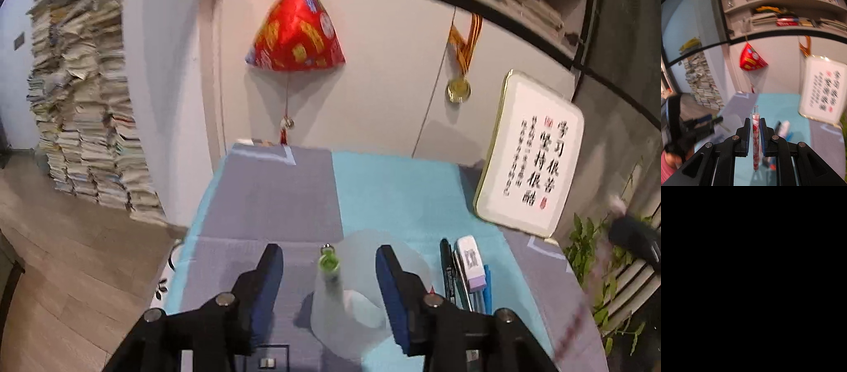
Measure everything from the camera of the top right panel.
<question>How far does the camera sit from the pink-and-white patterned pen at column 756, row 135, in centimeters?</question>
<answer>Close to 10.8 centimeters.</answer>
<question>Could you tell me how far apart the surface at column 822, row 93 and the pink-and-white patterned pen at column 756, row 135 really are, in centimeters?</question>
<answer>Just about 29.8 centimeters.</answer>
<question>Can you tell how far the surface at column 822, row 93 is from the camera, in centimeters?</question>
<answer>About 25.6 centimeters from the camera.</answer>
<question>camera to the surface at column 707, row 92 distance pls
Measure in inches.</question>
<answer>Roughly 45.7 inches.</answer>
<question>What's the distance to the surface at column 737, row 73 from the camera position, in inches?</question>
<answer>Its depth is about 29.7 inches.</answer>
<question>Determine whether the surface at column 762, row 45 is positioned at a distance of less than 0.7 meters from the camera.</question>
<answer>Yes.</answer>
